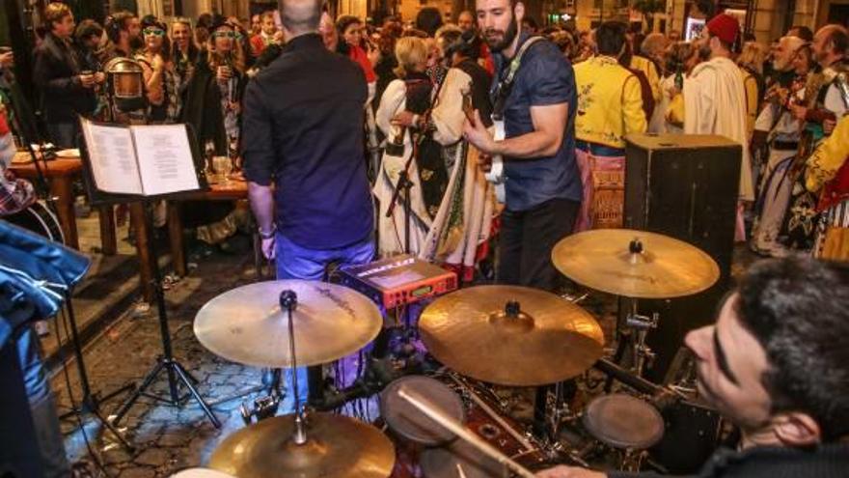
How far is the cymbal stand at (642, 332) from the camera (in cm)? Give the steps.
Endpoints: (650, 311), (641, 376)
True size ≈ 29.8 cm
Size in pixels = √((650 - 641)² + (376 - 311)²) = 66 px
Focal length ≈ 680 px
Distance from the camera = focal length · true size / size in pixels = 680 · 29.8 / 66 = 307.0 cm
